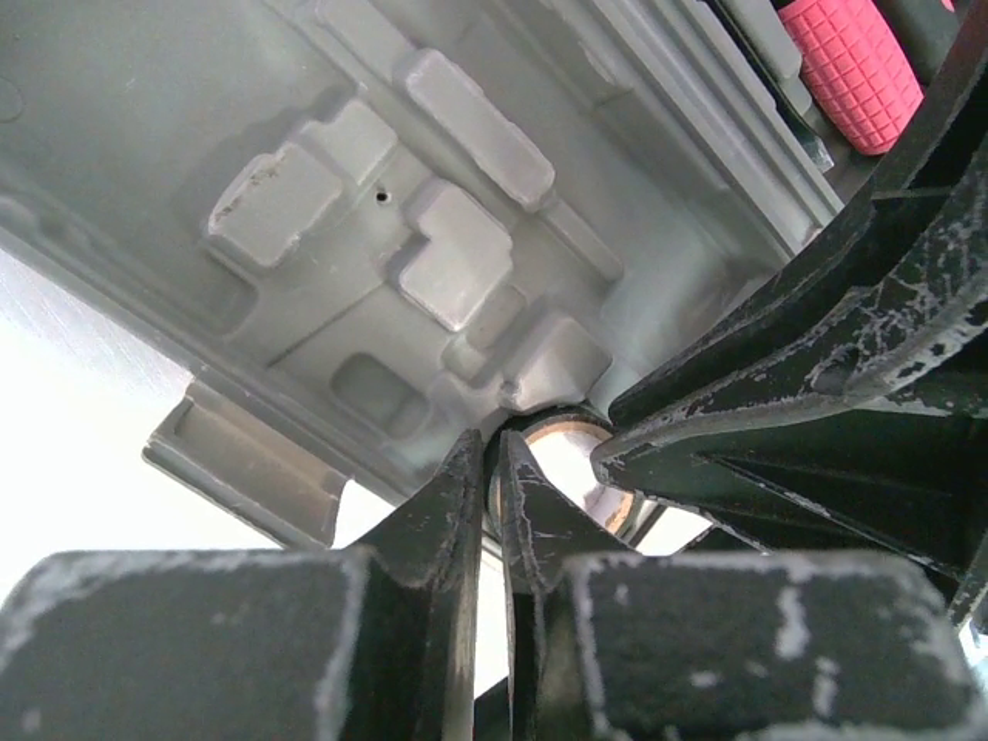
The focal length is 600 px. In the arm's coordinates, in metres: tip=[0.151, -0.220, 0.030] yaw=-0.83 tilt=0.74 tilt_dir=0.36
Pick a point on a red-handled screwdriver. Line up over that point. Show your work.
Red-handled screwdriver: pixel (859, 76)
Where the gripper would land: (476, 433)
Offset right in the image ≈ 0.106 m
Offset up in the image ≈ 0.093 m
Image right, in the arm's axes = (cos(yaw), sin(yaw)) = (cos(-0.83), sin(-0.83)) = (0.675, -0.738)
Image up, in the arm's axes = (-sin(yaw), cos(yaw)) = (0.738, 0.675)
Move = offset right × image right + offset up × image up = 0.106 × (0.675, -0.738) + 0.093 × (0.738, 0.675) = (0.140, -0.015) m
Target = tip + move = (0.151, -0.220) + (0.140, -0.015) = (0.291, -0.235) m
Length of the move = √(0.140² + (-0.015)²) = 0.141 m
Lined up before the move (within 0.02 m)? 0.141 ≥ 0.02, so no
